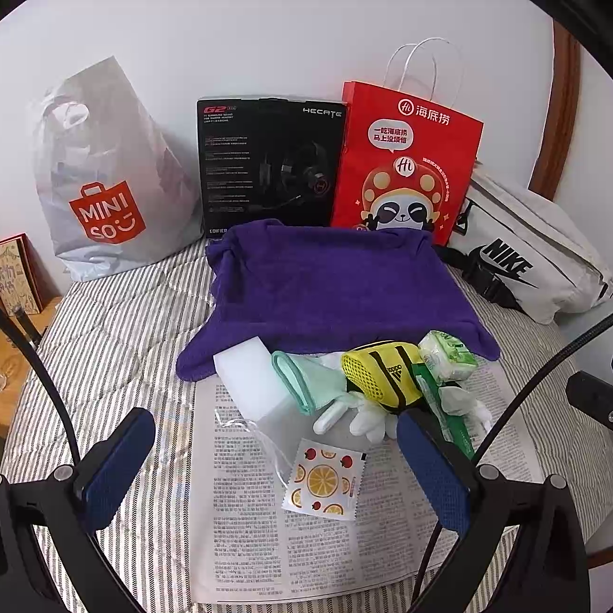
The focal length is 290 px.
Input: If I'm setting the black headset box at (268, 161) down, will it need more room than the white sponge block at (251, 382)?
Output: Yes
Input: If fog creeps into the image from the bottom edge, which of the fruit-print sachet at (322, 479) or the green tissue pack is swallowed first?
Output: The fruit-print sachet
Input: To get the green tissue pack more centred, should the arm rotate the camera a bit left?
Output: No
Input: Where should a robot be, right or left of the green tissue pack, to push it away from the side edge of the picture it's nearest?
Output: Right
